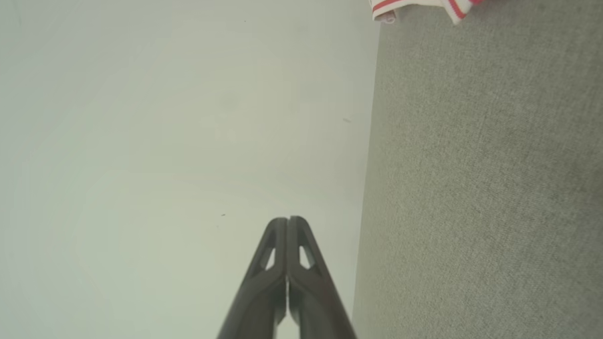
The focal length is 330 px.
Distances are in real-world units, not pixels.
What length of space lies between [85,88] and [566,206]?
0.540 m

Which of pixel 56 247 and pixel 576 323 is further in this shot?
pixel 56 247

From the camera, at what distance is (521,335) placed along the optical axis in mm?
166

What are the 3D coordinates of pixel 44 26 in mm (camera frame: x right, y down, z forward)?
(-333, -185, 442)

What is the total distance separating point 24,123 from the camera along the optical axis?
0.466 meters

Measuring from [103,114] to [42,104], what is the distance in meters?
0.082

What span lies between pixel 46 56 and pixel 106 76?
78mm

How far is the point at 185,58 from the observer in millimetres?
471

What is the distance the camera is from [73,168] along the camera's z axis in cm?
48.4

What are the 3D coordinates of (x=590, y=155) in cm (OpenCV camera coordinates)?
(12.2, -0.6, 13.8)

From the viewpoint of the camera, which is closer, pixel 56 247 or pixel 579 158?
pixel 579 158

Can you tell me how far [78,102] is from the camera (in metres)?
0.467

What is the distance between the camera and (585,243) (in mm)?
137

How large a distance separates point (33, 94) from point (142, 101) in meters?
0.148

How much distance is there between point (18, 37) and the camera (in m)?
0.442

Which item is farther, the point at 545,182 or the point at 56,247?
the point at 56,247

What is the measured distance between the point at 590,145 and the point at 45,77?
57.8cm

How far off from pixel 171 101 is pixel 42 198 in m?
0.253

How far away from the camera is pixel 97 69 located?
46.2 centimetres

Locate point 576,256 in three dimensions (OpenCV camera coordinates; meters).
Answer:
(0.123, 0.038, 0.140)

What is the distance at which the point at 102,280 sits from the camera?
52.4 centimetres
